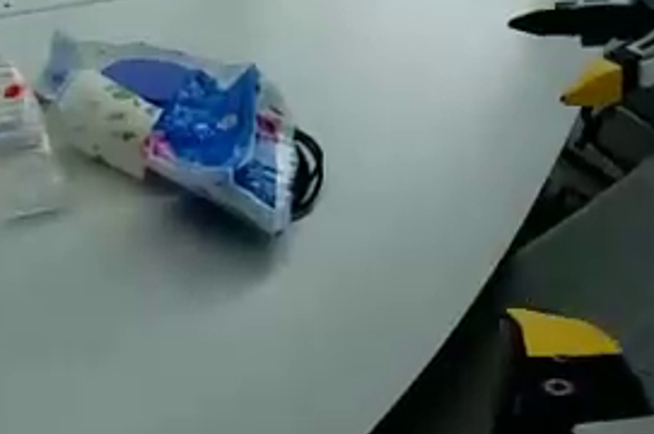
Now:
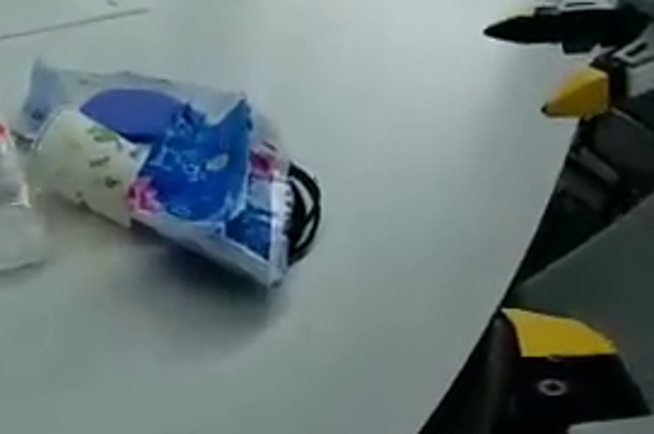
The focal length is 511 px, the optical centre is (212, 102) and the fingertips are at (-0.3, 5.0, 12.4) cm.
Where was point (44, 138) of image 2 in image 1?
[64, 97]
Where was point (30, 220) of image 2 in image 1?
[50, 169]
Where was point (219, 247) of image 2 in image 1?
[227, 194]
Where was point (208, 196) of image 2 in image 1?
[218, 149]
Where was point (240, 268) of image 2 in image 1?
[246, 216]
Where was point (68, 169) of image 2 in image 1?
[87, 125]
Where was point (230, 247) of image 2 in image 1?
[237, 193]
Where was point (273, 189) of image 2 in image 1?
[279, 149]
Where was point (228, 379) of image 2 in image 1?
[231, 324]
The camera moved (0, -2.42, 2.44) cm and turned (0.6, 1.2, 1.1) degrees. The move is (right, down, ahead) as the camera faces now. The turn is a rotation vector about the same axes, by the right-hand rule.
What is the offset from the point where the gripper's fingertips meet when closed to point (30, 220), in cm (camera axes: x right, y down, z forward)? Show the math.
In image 1: (50, 169)
Lens distortion: too large to triangulate
Depth by eye ≈ 30.3 cm
Right of the camera ≈ -11.6 cm
Down from the camera ≈ 7.5 cm
From the fingertips = (right, down, depth) − fingertips = (-11.6, 7.5, 30.3) − (-0.3, 5.0, 12.4) = (-11.3, 2.5, 17.9) cm
Between the fingers? no
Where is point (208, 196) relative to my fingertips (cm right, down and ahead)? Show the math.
In image 1: (218, 149)
Lens distortion: small
With the camera's turn undone = (218, 149) rotated by (-0.6, -1.2, -1.1) degrees = (208, 154)
Shift in y = 154 − 196 = -42 px
Pixels from centre = 154 − 102 = 52 px
Depth = (focal length × move down − pixels from centre × move ahead) / shift = (511 × (-2.42) − 52 × 2.44) / (-42) = (-1236.62 − 126.88) / (-42) = -1363.5 / (-42) = 32.5 cm
Right of the camera = (x − centre x) × depth / focal length = (208 − 212) × 32.5 / 511 = -0.3 cm
Down from the camera = (y − centre y) × depth / focal length = (196 − 102) × 32.5 / 511 = 6.0 cm
From the fingertips = (right, down, depth) − fingertips = (-0.3, 6.0, 32.5) − (-0.3, 5.0, 12.4) = (0.0, 1.0, 20.1) cm
Between the fingers? no
